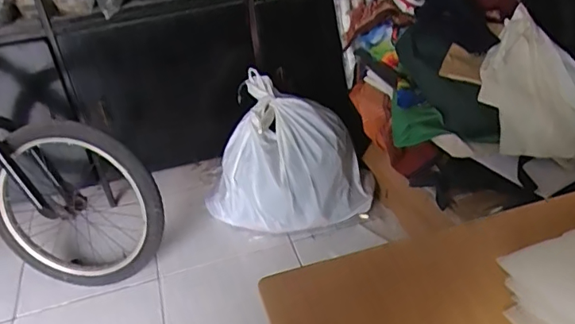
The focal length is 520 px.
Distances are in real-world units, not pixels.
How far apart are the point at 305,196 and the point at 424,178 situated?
0.357 meters

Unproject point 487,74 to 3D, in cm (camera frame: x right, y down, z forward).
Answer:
(41.0, -18.0, 106.0)

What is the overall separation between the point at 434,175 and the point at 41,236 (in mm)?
1081

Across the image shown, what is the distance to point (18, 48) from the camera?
136.7 cm

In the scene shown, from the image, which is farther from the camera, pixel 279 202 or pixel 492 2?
pixel 279 202

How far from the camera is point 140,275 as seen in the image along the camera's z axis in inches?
58.52

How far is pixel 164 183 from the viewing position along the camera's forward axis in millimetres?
1812

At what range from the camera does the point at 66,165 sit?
1.789m

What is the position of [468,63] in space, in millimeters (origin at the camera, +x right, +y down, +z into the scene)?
(380, -205, 1081)

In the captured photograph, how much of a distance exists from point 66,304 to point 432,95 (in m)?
1.143

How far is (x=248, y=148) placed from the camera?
57.83 inches

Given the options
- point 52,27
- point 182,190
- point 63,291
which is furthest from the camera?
point 182,190

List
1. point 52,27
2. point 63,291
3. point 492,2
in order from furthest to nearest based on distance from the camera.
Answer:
1. point 63,291
2. point 52,27
3. point 492,2

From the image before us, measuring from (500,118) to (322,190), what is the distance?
1.786 ft

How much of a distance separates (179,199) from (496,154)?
1076 mm

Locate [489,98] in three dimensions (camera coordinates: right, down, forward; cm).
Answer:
(41.1, -13.0, 105.1)

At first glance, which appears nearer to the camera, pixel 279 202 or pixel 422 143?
pixel 422 143

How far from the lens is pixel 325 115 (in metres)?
1.481

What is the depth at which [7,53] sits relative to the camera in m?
1.394

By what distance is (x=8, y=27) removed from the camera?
4.279 ft

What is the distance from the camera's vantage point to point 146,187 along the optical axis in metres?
1.382

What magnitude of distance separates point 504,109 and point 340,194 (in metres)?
0.565

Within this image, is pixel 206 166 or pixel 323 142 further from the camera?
pixel 206 166
